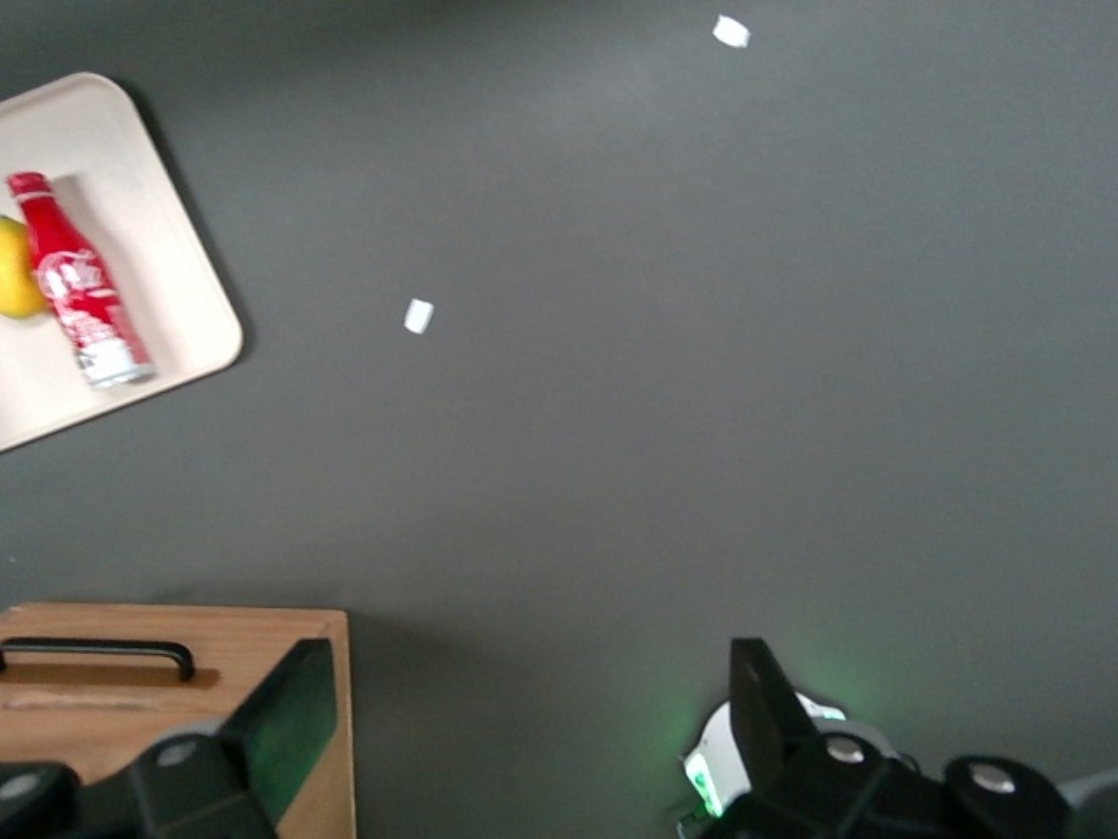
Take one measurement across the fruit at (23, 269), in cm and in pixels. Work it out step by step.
Actual size ≈ 8.2 cm
Edges: (23, 224), (23, 318)
Size in the image = 318 - 224 = 94 px
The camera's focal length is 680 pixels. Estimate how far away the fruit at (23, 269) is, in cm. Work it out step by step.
Depth = focal length × actual size / size in the image = 680 × 8.2 / 94 = 59.3 cm
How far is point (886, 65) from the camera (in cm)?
60.5
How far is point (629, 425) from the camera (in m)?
0.67
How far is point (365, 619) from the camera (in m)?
0.70
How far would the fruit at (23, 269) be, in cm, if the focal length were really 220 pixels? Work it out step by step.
Depth = focal length × actual size / size in the image = 220 × 8.2 / 94 = 19.2 cm
